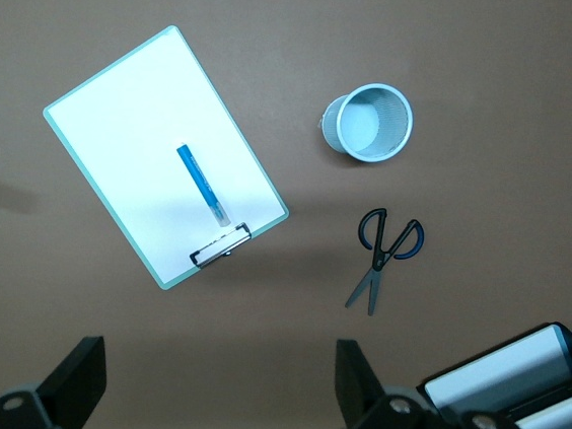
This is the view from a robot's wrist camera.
**Question:** Does the clipboard have a width larger than 14 centimetres? True or false?
**Answer:** true

